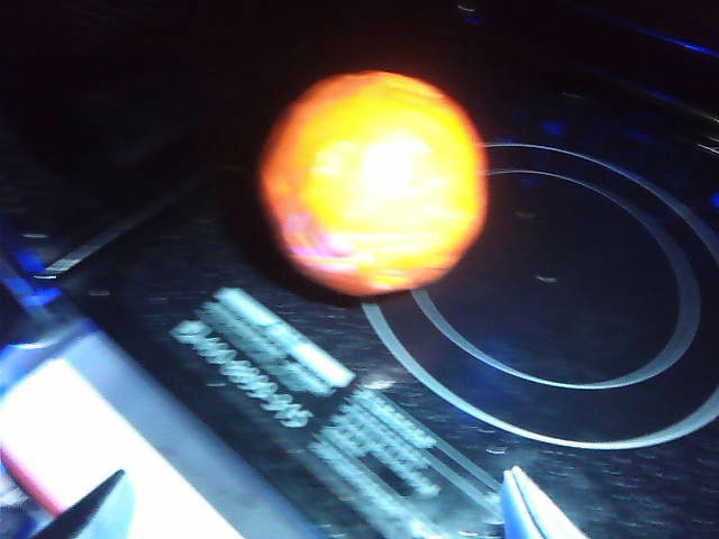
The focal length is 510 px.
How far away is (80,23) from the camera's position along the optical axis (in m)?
0.177

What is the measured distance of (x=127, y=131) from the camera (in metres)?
0.209

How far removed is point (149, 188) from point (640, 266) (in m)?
0.210

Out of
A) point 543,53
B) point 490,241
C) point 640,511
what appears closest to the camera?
point 640,511

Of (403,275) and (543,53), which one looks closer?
(403,275)

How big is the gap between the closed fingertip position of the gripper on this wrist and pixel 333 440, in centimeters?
7.2

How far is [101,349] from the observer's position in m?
0.188

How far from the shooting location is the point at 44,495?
0.521 feet

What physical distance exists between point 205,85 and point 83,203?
0.238ft

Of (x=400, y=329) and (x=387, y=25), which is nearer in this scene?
(x=400, y=329)

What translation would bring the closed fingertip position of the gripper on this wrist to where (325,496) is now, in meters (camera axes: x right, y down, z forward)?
(-0.003, 0.032, 0.060)

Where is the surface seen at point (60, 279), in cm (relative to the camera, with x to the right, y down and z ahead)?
(-12.1, 0.4, 20.3)

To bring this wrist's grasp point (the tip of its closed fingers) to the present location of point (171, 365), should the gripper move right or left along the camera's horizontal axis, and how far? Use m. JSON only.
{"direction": "left", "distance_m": 0.060}

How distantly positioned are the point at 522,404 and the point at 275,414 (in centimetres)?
8.3

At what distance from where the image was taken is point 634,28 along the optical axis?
0.895 feet

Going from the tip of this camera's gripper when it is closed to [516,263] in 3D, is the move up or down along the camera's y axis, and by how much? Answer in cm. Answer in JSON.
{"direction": "up", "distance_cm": 3.9}

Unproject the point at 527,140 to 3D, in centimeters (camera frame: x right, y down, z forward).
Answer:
(8.1, -6.4, 25.7)

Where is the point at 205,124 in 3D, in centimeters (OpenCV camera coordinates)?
(-7.4, -6.6, 23.5)

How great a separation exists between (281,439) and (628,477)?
4.30 inches

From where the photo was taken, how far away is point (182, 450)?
16.8 centimetres

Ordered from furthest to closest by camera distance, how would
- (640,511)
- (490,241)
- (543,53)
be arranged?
1. (543,53)
2. (490,241)
3. (640,511)

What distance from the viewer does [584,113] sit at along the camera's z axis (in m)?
0.271

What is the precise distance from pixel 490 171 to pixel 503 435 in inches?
4.97

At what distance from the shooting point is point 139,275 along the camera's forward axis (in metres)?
0.205

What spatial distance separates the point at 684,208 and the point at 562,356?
0.104 meters

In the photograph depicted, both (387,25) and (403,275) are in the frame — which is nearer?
(403,275)

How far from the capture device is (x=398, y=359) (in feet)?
0.599
